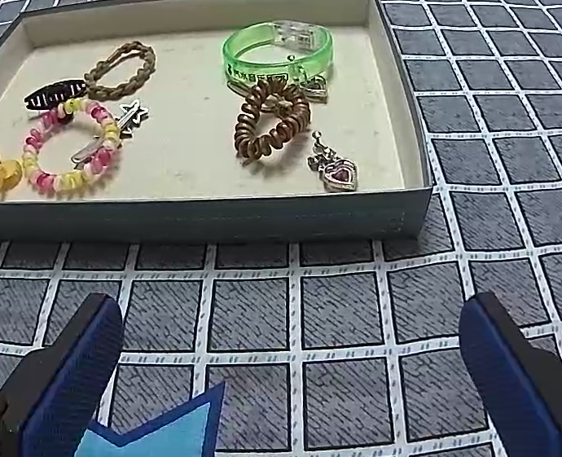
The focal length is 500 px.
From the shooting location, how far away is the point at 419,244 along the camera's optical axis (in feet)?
0.76

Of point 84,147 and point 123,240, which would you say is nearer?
point 123,240

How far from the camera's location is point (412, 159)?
0.24 m

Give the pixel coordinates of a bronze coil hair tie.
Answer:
(271, 118)

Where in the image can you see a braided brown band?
(121, 68)

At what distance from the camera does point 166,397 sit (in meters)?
0.19

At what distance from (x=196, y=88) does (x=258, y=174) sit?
89mm

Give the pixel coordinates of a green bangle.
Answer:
(275, 52)

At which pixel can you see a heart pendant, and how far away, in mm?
[335, 171], 257 mm

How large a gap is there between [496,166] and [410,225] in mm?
78

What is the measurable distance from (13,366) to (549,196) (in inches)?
11.11

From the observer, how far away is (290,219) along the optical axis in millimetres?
226

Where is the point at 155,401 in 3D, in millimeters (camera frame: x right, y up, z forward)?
(-51, -71, 192)

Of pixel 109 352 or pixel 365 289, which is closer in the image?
pixel 109 352

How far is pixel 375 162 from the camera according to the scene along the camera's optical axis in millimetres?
267

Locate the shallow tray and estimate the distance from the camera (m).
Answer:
(156,220), 0.228 m

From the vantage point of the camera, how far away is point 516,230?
235mm

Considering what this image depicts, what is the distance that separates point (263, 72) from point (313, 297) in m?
0.15

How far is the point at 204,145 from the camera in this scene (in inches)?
10.97

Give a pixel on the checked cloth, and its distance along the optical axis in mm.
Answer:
[546,182], 252 mm

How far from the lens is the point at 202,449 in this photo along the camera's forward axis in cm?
17.9

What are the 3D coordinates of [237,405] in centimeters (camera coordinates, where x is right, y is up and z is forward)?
(-1.7, -7.0, 19.0)

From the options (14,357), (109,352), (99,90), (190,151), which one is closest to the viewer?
(109,352)
